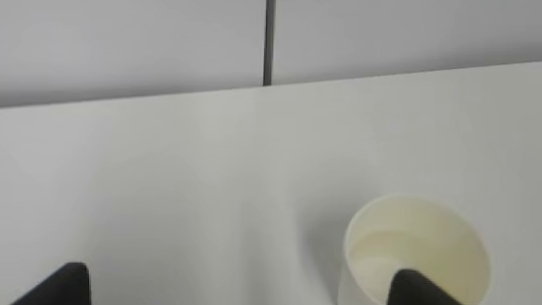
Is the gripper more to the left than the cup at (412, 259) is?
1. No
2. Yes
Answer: 2
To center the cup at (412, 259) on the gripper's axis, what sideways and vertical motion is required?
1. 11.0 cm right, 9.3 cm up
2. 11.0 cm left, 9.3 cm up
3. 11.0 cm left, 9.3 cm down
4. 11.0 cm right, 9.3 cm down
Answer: 4
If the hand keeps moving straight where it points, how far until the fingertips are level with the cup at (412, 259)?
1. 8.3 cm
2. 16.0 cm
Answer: 2
